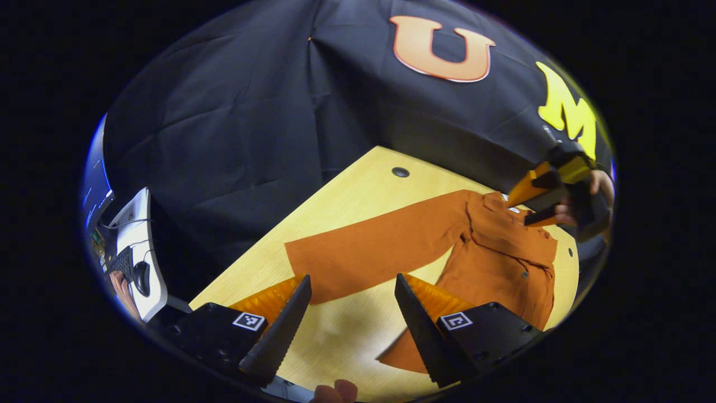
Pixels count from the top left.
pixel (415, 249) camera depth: 305 mm
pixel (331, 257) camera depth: 272 mm
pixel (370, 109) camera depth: 540 mm
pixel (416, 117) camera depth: 480 mm
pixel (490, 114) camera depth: 339 mm
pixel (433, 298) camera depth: 98 mm
